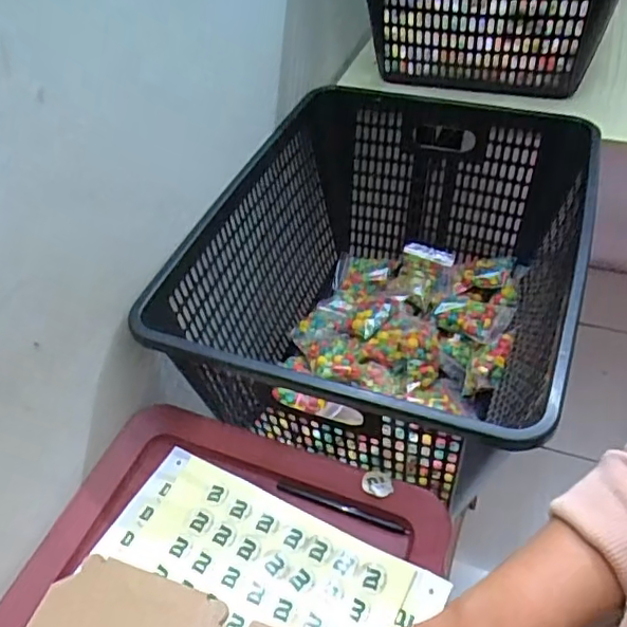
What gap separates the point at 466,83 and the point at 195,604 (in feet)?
2.720

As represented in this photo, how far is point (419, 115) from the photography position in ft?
3.033

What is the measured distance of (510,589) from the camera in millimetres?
323

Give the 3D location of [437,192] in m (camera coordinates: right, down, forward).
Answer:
(0.203, -0.198, 0.991)

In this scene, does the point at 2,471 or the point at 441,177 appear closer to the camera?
the point at 2,471

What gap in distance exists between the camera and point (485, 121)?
895 mm

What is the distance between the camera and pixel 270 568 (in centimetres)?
56.9

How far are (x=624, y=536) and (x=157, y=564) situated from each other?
428 mm

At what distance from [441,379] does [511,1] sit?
1.767 feet

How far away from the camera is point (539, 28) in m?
0.848

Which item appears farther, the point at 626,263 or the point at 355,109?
the point at 626,263

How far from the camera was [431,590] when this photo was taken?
0.535m

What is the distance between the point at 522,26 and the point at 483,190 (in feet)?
0.774

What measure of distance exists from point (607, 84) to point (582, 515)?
1.035m

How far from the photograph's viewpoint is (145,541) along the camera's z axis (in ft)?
1.966

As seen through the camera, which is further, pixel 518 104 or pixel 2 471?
pixel 518 104

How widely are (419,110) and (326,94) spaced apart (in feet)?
0.476

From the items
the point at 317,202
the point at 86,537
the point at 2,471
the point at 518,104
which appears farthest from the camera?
the point at 317,202

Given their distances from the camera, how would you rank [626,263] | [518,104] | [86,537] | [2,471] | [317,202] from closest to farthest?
[2,471], [86,537], [518,104], [317,202], [626,263]

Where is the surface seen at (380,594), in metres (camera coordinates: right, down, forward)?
(0.060, 0.252, 0.538)

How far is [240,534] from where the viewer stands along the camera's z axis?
0.593 meters

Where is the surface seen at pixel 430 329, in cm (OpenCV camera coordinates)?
(17.8, 2.4, 91.3)

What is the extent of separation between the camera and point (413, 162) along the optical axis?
3.170ft
